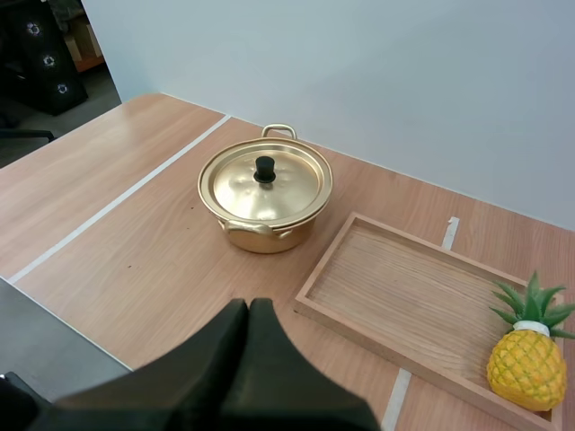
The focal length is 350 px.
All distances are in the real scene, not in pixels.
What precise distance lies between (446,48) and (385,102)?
108 millimetres

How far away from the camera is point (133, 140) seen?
2.045ft

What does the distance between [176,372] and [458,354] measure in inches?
14.58

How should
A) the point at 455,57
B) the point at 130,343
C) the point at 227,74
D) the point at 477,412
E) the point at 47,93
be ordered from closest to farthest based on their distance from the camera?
the point at 477,412 → the point at 130,343 → the point at 455,57 → the point at 227,74 → the point at 47,93

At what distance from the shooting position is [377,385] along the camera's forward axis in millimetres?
343

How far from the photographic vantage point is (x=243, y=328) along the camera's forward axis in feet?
0.324

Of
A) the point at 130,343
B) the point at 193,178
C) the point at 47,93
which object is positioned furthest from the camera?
the point at 47,93

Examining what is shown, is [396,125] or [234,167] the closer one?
[234,167]

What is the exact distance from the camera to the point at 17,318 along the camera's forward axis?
1.151m

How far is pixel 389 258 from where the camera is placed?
442mm

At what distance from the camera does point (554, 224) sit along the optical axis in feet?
1.636

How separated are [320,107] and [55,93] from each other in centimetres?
191.6

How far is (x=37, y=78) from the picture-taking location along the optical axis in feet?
5.807

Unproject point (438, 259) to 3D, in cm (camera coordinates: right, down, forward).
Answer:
(18.9, 5.1, 43.9)

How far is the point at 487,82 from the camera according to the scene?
42.6 centimetres

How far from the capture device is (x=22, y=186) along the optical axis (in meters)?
0.532

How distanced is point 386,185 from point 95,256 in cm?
43.1

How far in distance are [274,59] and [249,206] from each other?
28.2 centimetres

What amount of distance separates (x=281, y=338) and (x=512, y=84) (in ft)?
1.526

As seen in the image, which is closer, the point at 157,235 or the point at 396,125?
the point at 157,235

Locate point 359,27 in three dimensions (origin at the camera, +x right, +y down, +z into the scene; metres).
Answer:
(0.093, -0.255, 0.459)

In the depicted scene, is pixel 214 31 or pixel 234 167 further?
pixel 214 31

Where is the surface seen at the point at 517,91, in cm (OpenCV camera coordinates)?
(27.4, -15.5, 41.6)
